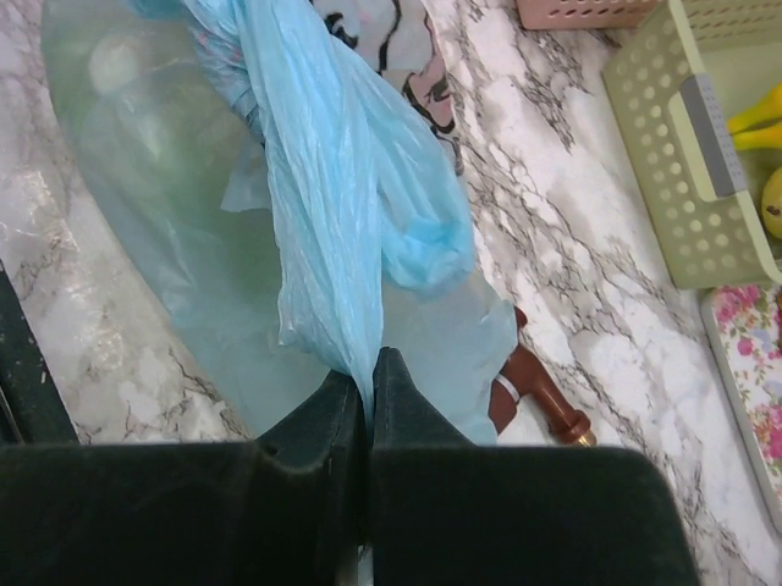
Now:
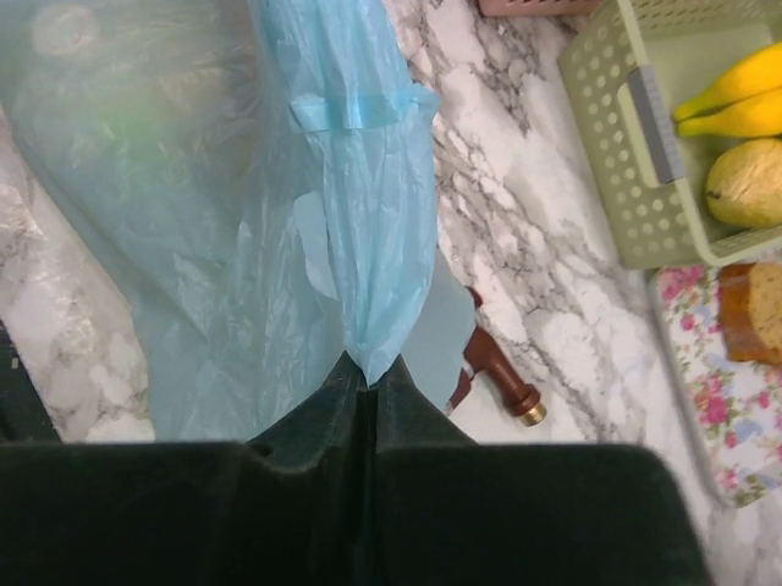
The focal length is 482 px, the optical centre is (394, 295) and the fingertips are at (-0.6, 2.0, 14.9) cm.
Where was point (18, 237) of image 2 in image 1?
[53, 248]
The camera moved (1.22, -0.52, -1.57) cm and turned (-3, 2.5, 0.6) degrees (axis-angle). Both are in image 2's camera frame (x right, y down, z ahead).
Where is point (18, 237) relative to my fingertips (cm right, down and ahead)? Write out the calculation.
Match in image 1: (53, 248)
Lens distortion: small
Without the rotation = (53, 248) rotated by (3, -2.5, -0.6) degrees = (17, 224)
Disparity in y = 224 - 237 = -13 px
Pixels from centre = 224 - 295 = -71 px
Depth = (focal length · move down - pixels from centre · move ahead) / disparity = (482 · (-0.52) - (-71) · (-1.57)) / (-13) = (-250.64 - 111.47) / (-13) = -362.11 / (-13) = 27.9 cm
Right of the camera ≈ -22.1 cm
Down from the camera ≈ -3.4 cm
Offset = (right, down, depth) - fingertips = (-22.1, -3.4, 27.9) - (-0.6, 2.0, 14.9) = (-21.5, -5.4, 13.0) cm
Between the fingers? no
